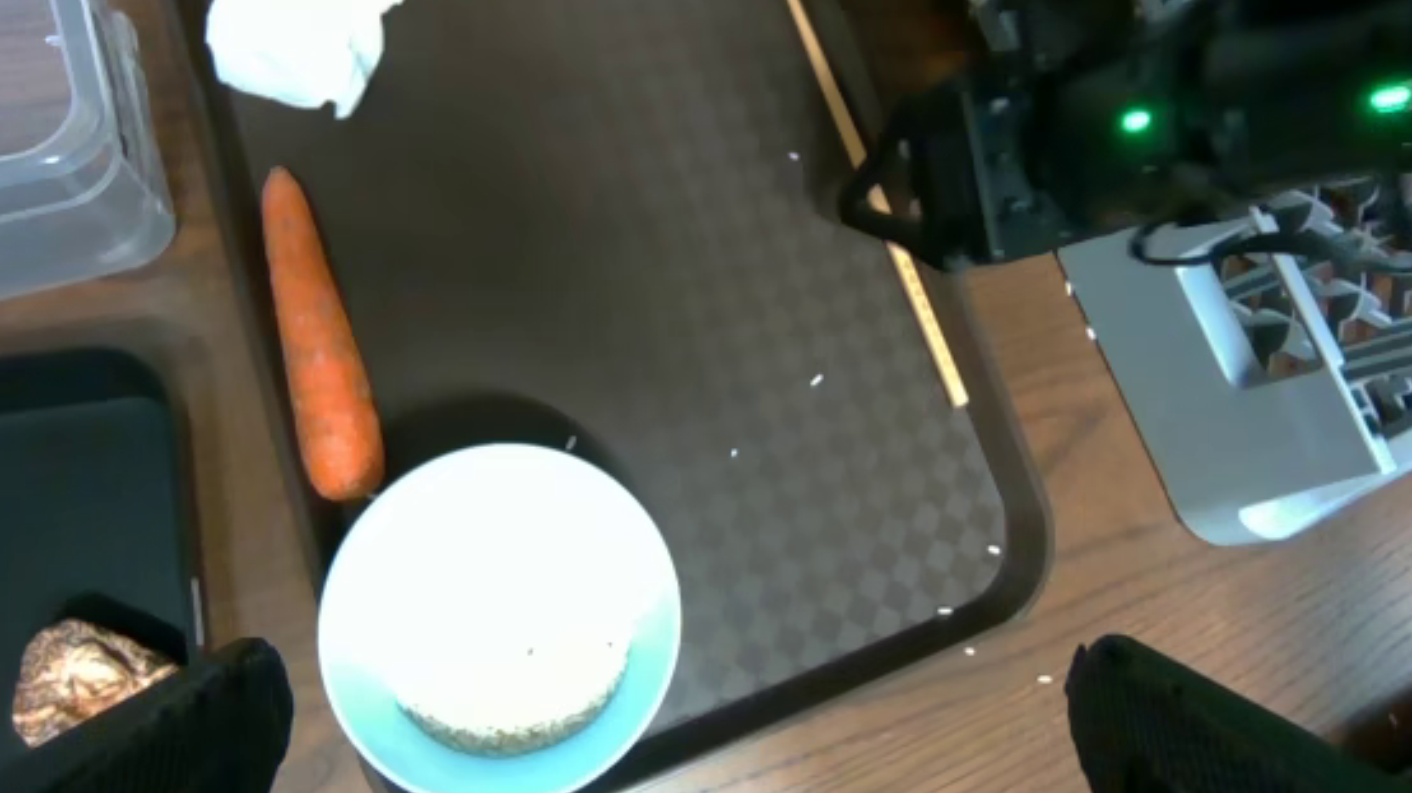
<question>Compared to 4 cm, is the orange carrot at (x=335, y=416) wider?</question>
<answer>No</answer>
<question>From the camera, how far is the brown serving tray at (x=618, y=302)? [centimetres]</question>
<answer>Roughly 36.2 cm from the viewpoint.</answer>
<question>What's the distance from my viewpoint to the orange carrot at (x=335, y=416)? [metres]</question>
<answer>Approximately 0.301 m.</answer>
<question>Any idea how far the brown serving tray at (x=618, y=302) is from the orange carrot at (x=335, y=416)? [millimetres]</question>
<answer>Looks like 125 mm.</answer>
